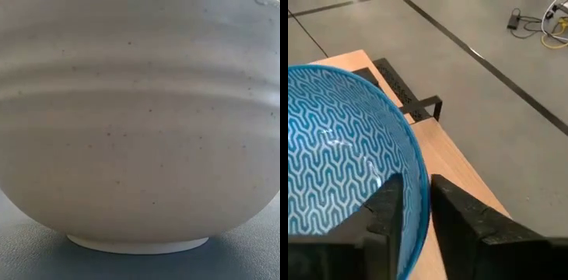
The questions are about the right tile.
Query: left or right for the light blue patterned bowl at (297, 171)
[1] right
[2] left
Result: 2
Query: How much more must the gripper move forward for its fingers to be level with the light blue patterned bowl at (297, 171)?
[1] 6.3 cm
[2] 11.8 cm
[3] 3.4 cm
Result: 3
